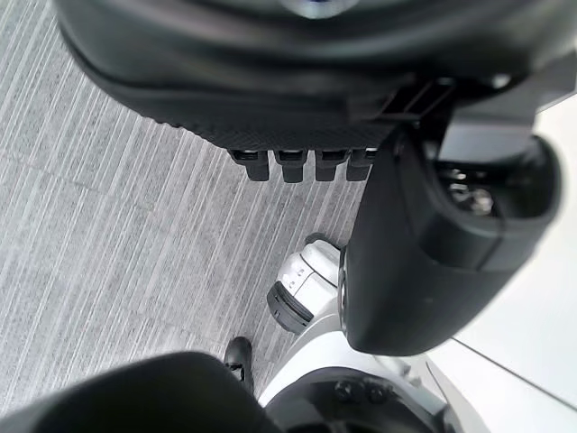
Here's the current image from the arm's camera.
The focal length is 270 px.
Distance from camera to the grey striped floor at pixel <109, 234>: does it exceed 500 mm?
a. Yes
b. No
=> a
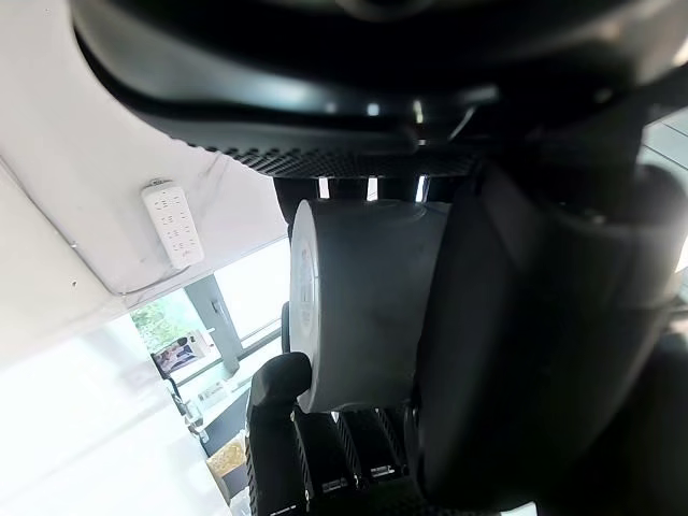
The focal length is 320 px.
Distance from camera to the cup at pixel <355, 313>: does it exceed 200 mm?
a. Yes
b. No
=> b
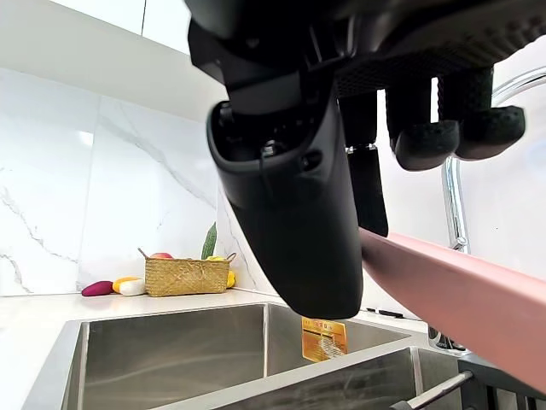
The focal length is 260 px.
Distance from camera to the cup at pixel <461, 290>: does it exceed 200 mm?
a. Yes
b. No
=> b
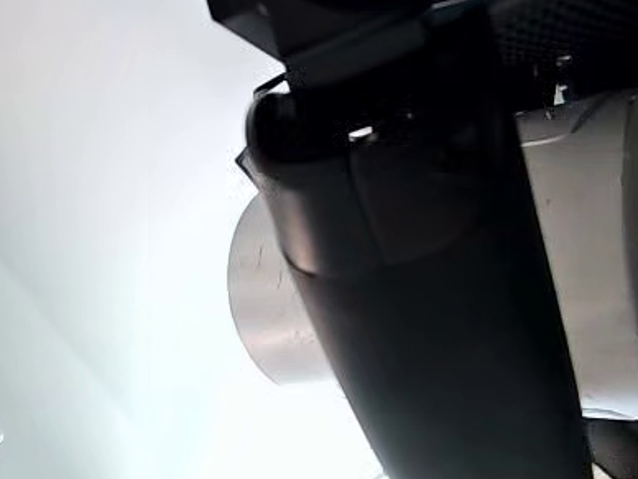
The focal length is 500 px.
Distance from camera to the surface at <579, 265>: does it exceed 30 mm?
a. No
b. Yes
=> b
